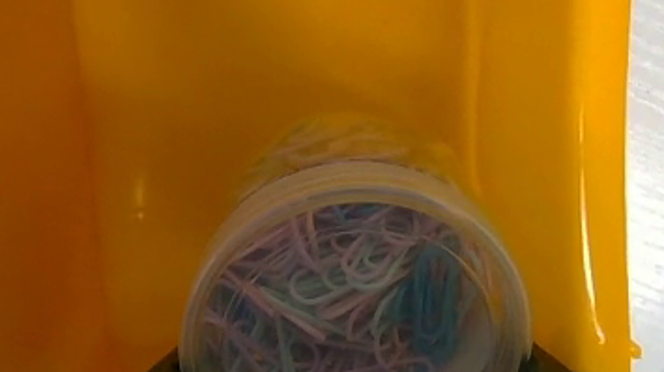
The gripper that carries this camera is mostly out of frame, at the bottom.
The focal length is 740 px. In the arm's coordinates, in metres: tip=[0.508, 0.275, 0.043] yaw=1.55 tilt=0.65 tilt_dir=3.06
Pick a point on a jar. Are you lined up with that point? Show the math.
Jar: pixel (354, 320)
Going straight down, the gripper lands at: (358, 355)
Gap right in the image ≈ -0.001 m
Gap up in the image ≈ 0.015 m
Image right, in the arm's axes = (cos(yaw), sin(yaw)) = (cos(1.55), sin(1.55)) = (0.021, 1.000)
Image up, in the arm's axes = (-sin(yaw), cos(yaw)) = (-1.000, 0.021)
Move = gap right * image right + gap up * image up = -0.001 * (0.021, 1.000) + 0.015 * (-1.000, 0.021) = (-0.015, -0.001) m
New position = tip + move = (0.508, 0.275) + (-0.015, -0.001) = (0.493, 0.274) m
Length of the move = sqrt((-0.015)^2 + (-0.001)^2) = 0.015 m
Lined up (within 0.02 m)? 0.015 < 0.02, so yes
